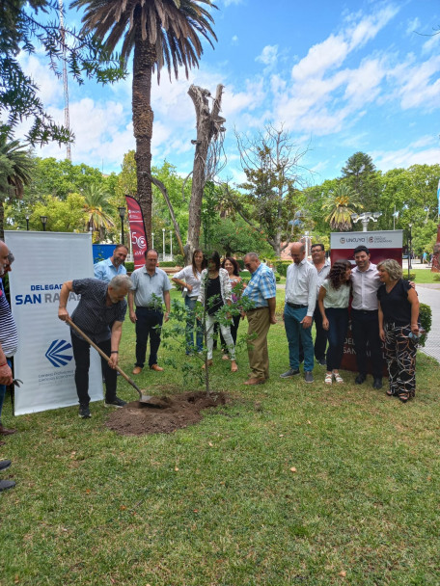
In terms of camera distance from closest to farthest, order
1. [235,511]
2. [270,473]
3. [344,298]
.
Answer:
[235,511] → [270,473] → [344,298]

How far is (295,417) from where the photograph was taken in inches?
153

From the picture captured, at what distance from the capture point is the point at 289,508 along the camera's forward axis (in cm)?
246

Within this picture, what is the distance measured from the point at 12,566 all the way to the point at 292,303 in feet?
13.7

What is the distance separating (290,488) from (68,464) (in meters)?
1.86

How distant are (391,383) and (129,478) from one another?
343cm

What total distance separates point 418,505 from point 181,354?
493cm

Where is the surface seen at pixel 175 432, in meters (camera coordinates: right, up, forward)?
(-0.45, -1.39, 3.58)

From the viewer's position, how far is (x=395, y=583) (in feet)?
6.13

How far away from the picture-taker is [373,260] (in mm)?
5480

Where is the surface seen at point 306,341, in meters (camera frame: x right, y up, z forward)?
(1.25, -0.71, 5.20)

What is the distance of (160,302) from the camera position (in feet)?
13.7

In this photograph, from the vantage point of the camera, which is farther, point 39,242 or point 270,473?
point 39,242

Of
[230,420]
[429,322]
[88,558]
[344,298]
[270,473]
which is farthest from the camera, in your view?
[429,322]

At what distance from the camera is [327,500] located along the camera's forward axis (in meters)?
2.54

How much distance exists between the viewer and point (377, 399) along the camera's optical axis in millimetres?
4500

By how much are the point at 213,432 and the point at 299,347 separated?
8.23ft

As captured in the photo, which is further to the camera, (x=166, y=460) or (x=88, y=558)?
(x=166, y=460)

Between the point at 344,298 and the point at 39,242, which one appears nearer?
the point at 39,242

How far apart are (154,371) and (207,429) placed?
2.30 meters

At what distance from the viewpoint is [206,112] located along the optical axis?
388 inches

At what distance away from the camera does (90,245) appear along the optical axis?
4.50 m

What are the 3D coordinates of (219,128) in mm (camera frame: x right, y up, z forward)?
(-14, 4634, 10094)
